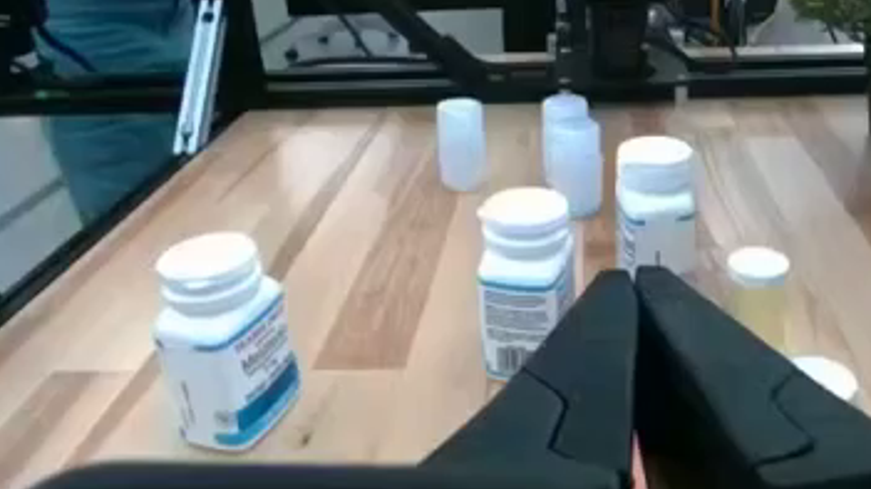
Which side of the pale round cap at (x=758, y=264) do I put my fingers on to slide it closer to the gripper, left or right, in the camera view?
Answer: Right.
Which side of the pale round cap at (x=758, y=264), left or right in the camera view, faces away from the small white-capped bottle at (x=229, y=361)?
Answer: Right.
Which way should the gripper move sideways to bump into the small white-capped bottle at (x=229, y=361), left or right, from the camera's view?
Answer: Left.
